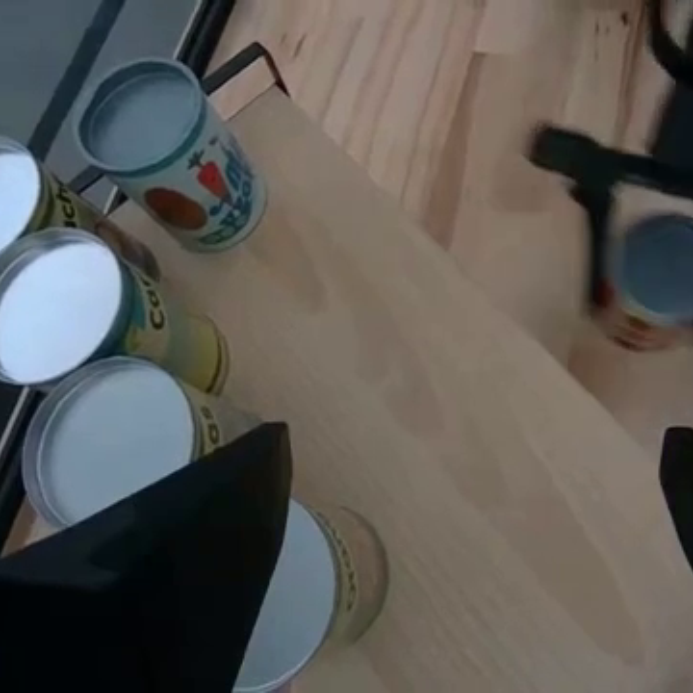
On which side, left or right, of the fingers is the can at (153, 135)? Left
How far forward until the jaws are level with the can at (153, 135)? ~20.8 cm
